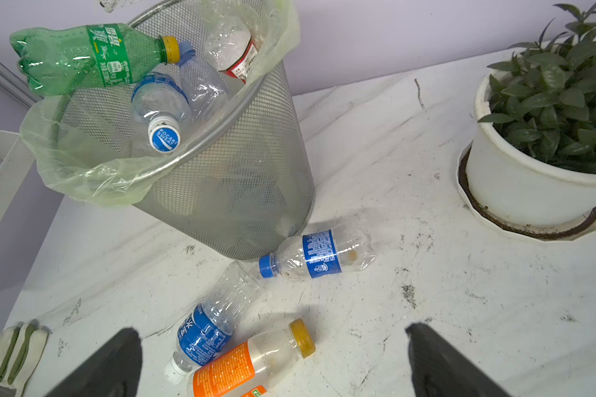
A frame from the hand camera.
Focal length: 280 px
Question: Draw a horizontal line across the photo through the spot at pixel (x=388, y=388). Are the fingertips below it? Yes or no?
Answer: No.

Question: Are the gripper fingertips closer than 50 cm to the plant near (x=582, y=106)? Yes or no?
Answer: Yes.

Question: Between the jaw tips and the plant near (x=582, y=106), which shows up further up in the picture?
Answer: The plant near (x=582, y=106).

